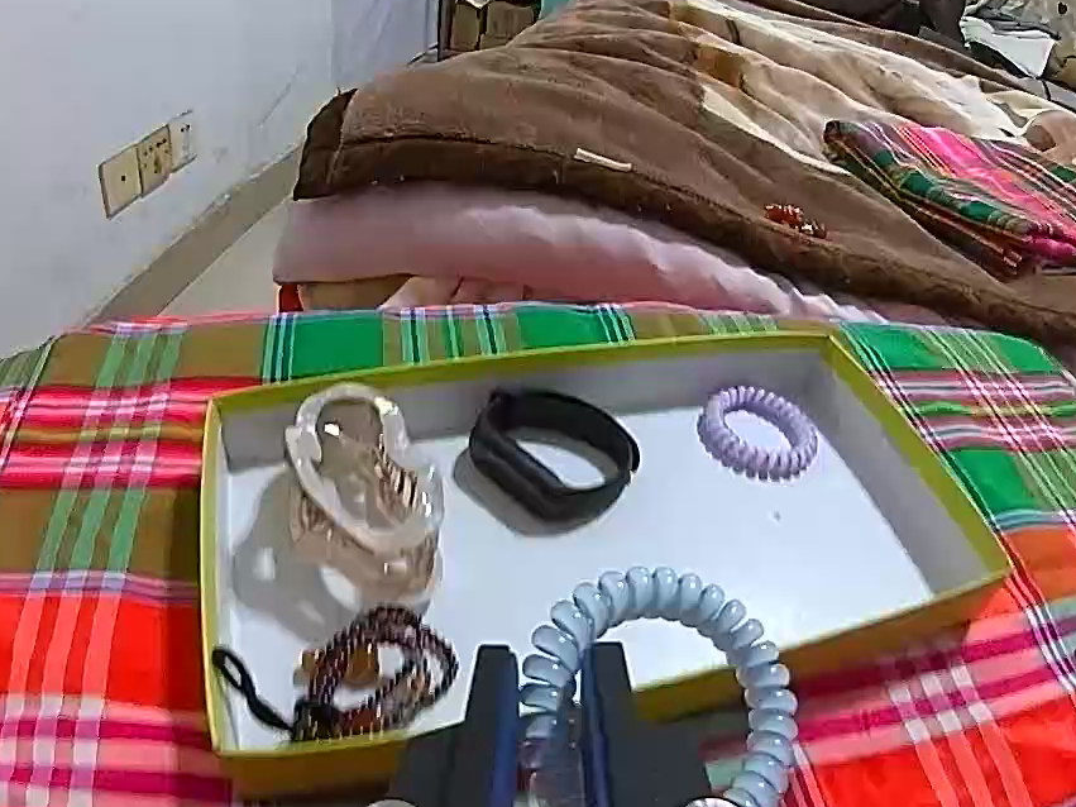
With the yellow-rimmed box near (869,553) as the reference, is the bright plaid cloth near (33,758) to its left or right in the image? left
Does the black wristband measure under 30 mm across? no
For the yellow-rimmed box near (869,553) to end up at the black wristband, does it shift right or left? left
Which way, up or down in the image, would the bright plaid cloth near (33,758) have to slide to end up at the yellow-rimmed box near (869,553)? up
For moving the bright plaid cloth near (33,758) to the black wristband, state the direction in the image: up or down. up
